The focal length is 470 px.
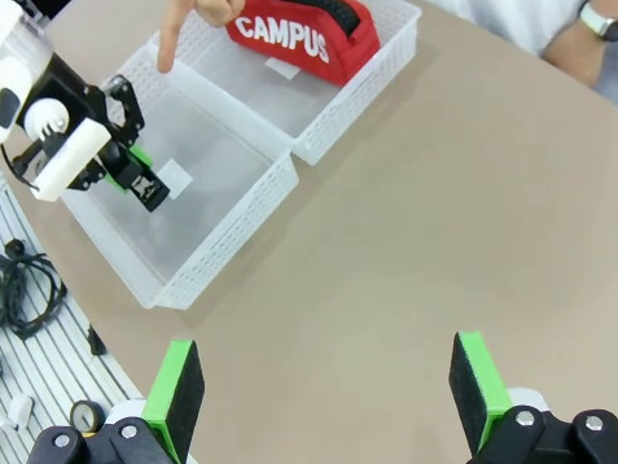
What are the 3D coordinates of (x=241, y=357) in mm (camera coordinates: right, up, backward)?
(-69, -129, -471)

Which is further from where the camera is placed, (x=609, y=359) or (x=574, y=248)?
(x=574, y=248)

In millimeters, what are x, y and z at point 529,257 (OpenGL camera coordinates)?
(216, -26, -428)

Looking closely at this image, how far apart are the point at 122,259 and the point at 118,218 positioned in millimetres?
104

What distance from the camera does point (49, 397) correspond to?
66.9 centimetres

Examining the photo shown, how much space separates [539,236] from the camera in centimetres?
43.2

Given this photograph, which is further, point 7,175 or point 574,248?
point 7,175

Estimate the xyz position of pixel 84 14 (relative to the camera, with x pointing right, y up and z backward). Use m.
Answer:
(-0.436, 0.414, -0.773)

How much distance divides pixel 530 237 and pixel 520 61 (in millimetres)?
222

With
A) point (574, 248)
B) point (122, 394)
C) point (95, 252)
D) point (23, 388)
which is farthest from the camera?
point (23, 388)

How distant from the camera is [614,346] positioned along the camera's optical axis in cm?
37.6

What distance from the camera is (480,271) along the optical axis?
0.438 meters

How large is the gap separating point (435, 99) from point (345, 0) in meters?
0.152

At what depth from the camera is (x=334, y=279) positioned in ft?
1.556

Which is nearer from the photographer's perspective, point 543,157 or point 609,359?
point 609,359

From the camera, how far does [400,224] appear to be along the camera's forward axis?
1.557 ft

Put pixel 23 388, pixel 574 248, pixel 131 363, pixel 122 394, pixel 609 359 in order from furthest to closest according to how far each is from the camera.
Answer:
pixel 23 388 → pixel 122 394 → pixel 131 363 → pixel 574 248 → pixel 609 359

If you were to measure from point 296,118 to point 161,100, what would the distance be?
20.8 cm

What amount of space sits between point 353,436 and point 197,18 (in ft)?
1.818

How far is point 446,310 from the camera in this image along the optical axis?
17.12 inches

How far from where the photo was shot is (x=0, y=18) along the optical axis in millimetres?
295

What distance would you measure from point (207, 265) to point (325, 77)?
262 millimetres

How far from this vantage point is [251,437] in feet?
1.445
